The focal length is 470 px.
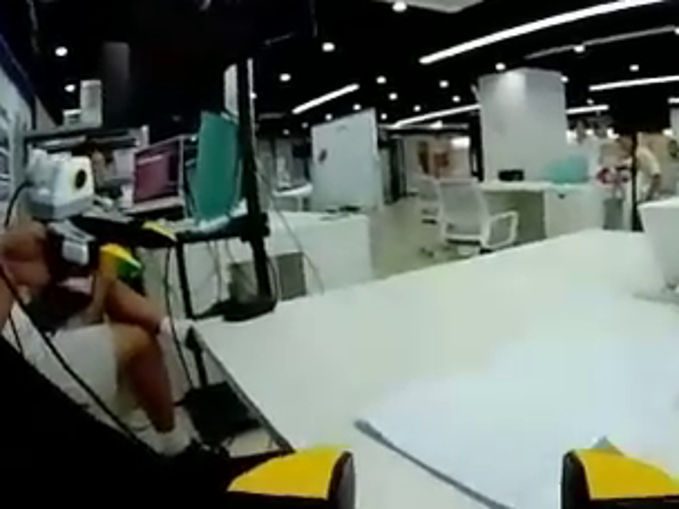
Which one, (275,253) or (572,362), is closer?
(572,362)

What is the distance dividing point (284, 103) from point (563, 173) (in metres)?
3.698

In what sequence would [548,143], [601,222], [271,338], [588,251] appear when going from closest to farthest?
[271,338] < [588,251] < [601,222] < [548,143]

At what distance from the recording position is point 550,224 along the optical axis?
147.86 inches

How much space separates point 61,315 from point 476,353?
1431mm

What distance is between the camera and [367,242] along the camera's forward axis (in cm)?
247.0

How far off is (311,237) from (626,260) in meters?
1.672

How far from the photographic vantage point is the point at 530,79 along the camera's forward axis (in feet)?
16.560

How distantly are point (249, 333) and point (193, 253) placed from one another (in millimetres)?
1362

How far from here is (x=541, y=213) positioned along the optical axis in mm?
3923

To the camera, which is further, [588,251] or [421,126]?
[421,126]

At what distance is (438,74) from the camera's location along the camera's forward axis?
5.362 m

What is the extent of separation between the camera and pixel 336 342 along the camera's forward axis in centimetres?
63.6

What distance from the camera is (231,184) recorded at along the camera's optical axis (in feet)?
3.882

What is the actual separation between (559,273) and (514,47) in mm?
5218

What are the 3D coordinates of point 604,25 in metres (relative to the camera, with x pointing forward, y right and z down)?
(4.353, 2.928, -2.711)

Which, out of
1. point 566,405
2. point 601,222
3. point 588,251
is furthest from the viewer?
point 601,222

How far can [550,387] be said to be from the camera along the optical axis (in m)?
0.414

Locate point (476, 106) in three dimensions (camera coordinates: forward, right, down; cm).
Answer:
(535.1, 161.8, -182.2)

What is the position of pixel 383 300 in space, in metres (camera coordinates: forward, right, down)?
(0.821, 0.075, 0.080)

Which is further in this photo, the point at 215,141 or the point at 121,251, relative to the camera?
the point at 215,141

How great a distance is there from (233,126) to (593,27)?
510.9 centimetres

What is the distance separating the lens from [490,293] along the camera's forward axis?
30.74 inches
